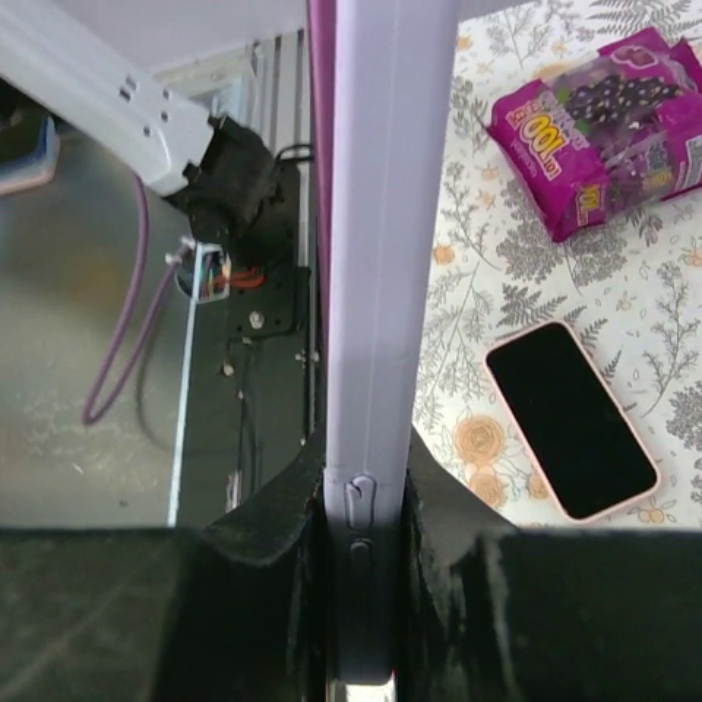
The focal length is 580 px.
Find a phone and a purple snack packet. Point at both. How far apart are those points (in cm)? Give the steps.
Phone: at (590, 457), depth ≈ 41.1 cm
Purple snack packet: at (629, 130), depth ≈ 42.6 cm
Difference in the image plane ≈ 24.4 cm
Depth difference = 42.6 - 41.1 = 1.5 cm
Total distance = √(difference in the image plane² + depth difference²) = √(24.4² + 1.5²) = 24.4 cm
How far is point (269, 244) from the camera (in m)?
0.545
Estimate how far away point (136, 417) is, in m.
0.554
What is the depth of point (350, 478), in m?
0.085
